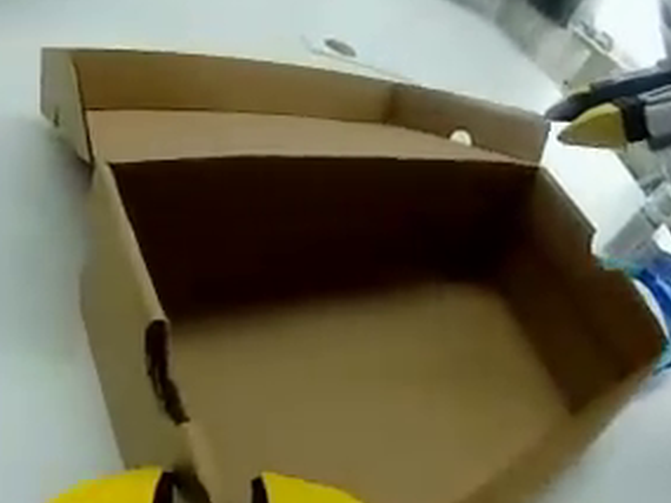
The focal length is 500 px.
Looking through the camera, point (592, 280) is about 0.283 meters away.
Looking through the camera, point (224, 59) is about 0.294 meters away.
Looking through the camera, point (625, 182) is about 0.805 meters away.
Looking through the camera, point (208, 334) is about 0.207 meters away.
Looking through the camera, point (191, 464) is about 0.104 meters away.
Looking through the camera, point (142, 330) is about 0.120 meters away.
